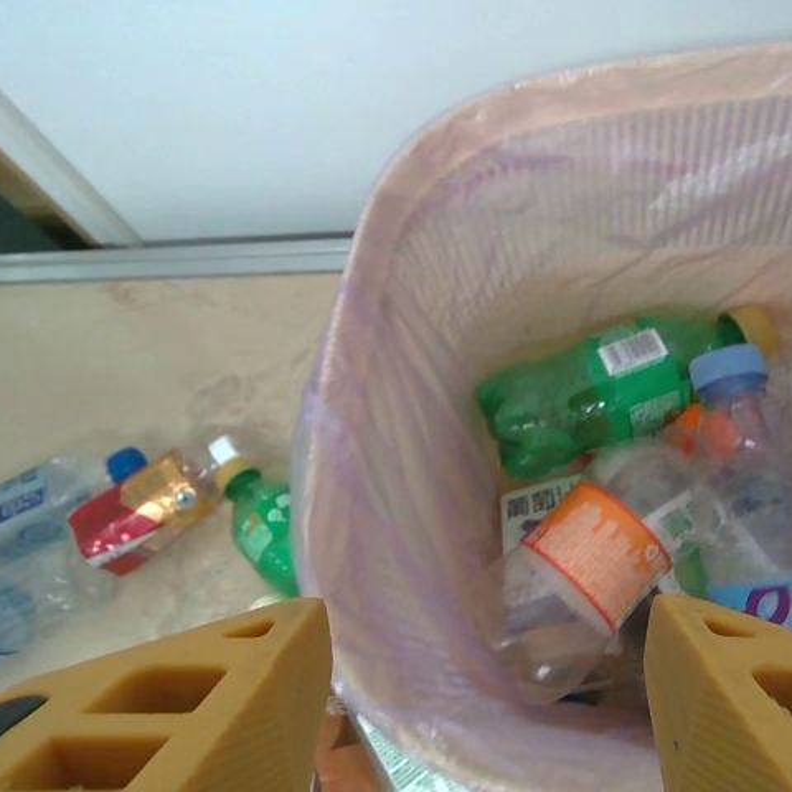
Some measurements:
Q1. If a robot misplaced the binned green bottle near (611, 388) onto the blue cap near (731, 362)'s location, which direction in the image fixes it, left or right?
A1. left

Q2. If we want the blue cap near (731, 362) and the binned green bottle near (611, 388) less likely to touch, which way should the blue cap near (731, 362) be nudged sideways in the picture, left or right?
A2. right

